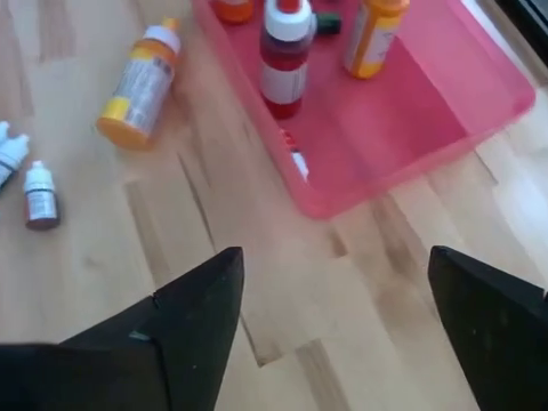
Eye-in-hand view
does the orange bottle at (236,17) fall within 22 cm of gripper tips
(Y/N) N.
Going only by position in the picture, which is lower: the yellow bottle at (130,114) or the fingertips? The fingertips.
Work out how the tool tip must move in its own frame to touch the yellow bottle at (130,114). Left 13.5 cm / up 2.4 cm / forward 16.5 cm.
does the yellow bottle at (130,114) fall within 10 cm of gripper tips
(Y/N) N.
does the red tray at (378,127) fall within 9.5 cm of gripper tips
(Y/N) N.
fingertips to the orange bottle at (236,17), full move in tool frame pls Left 7.6 cm / up 9.5 cm / forward 26.8 cm.
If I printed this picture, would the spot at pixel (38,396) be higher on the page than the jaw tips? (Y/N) N.
